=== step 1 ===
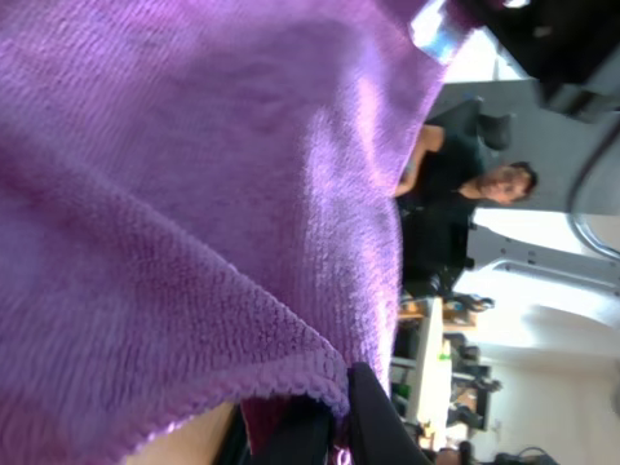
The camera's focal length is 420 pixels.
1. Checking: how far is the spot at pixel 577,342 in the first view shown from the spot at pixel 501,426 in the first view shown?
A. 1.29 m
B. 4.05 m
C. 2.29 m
A
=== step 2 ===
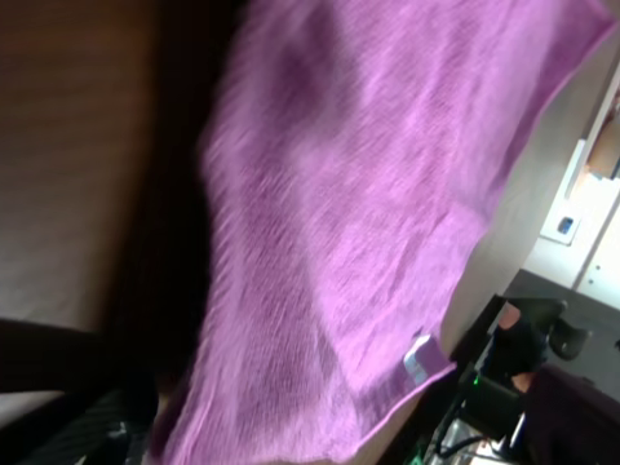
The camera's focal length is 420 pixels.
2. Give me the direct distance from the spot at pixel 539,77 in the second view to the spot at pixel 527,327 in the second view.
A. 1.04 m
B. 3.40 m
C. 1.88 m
C
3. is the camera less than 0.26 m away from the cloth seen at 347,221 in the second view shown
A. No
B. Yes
B
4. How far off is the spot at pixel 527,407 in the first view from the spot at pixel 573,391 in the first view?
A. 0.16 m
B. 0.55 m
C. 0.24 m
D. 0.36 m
B
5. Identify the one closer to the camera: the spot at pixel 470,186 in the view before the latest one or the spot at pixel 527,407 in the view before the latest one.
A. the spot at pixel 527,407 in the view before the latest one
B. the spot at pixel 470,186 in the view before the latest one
B
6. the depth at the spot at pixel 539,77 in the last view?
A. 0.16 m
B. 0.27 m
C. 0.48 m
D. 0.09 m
B
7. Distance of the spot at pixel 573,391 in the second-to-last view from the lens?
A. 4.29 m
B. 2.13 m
A
